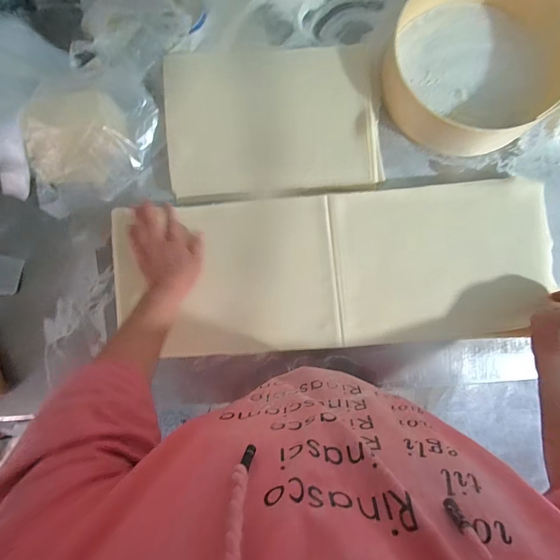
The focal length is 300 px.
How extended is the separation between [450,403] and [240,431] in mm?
1413

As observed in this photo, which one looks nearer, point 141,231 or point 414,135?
point 141,231

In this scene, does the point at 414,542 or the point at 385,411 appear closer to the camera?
the point at 414,542

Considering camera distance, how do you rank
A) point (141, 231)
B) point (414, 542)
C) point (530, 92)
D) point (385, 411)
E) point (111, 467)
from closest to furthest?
point (414, 542), point (111, 467), point (385, 411), point (141, 231), point (530, 92)

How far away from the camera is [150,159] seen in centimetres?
55.5

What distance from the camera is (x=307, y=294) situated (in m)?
0.505

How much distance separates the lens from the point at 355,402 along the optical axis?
0.331 metres

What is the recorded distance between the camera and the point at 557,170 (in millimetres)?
547

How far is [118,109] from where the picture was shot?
53.4 centimetres

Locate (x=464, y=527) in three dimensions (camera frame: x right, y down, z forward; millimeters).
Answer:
(106, 143, 172)

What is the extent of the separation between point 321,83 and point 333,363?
1.667 ft

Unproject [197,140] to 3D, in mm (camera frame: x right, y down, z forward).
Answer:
(-146, -248, 530)

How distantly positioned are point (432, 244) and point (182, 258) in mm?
420

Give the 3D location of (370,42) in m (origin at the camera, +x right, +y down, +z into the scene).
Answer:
(0.173, -0.451, 0.567)

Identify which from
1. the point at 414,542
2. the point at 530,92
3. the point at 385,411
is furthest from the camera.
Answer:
the point at 530,92

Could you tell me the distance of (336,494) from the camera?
0.200 m

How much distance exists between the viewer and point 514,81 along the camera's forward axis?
530 mm

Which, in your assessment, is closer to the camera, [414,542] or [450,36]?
[414,542]

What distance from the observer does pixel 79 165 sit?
548 mm

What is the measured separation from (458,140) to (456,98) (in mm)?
95

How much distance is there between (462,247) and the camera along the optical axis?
1.679 ft

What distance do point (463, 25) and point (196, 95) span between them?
51.1 cm

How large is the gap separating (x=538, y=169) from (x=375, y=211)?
0.325 m
